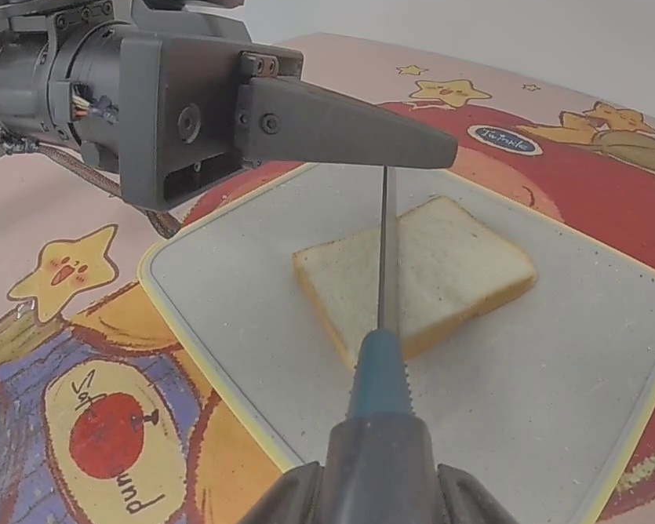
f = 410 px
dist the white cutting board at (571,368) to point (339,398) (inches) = 3.9
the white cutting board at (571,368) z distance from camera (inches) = 5.9
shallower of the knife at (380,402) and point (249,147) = knife at (380,402)
